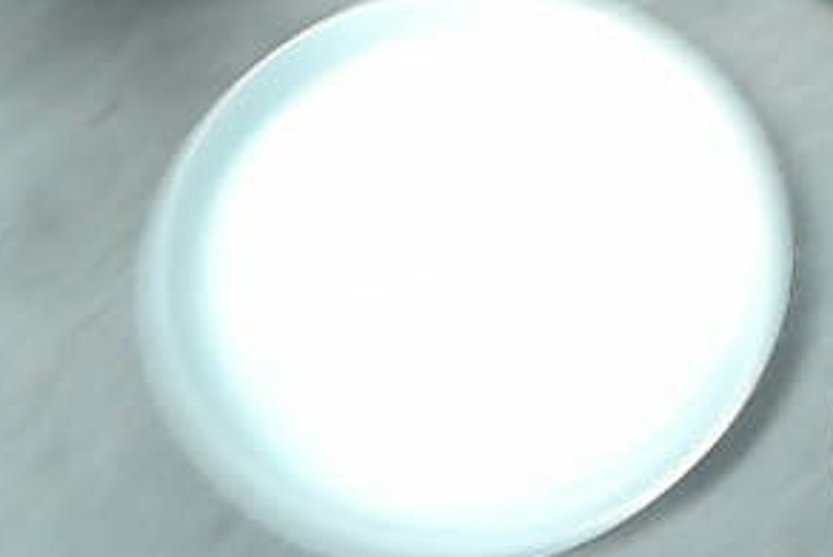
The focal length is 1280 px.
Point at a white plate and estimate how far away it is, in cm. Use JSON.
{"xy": [469, 244], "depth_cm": 39.1}
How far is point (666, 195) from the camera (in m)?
0.385
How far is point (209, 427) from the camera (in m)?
0.367
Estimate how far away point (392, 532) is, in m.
0.345
